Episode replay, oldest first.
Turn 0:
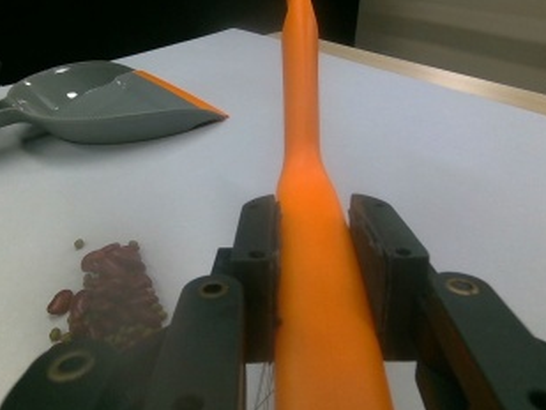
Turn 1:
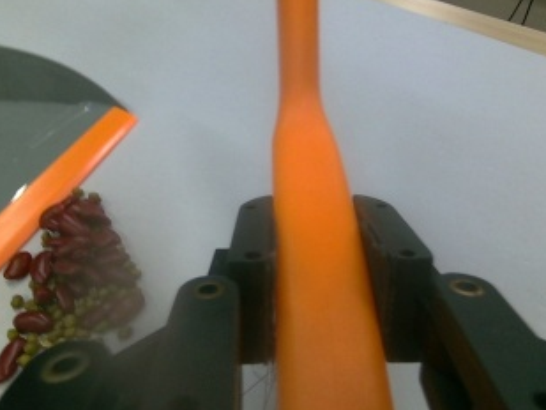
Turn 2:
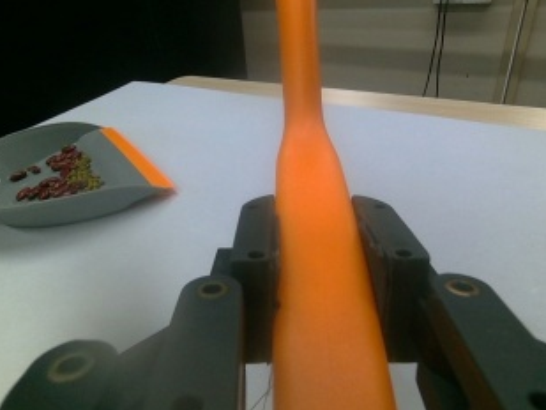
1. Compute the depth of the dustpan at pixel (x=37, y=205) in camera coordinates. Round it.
27 cm.
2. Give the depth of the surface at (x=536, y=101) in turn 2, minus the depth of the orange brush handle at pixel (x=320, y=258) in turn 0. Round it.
115 cm.
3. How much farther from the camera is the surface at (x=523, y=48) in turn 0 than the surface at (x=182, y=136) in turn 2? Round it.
76 cm.
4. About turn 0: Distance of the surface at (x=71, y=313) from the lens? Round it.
18 cm.
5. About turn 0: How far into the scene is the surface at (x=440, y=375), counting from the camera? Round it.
7 cm.
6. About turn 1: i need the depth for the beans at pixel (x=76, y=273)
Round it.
16 cm.
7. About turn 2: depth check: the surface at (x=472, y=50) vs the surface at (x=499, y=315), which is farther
The surface at (x=472, y=50).
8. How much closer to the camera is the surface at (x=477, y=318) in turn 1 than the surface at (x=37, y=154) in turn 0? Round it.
25 cm.
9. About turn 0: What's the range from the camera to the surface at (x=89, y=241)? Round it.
22 cm.
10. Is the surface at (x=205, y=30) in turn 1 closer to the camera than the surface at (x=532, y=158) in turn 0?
No.
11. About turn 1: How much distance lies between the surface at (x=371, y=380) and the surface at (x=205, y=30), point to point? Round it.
33 cm.
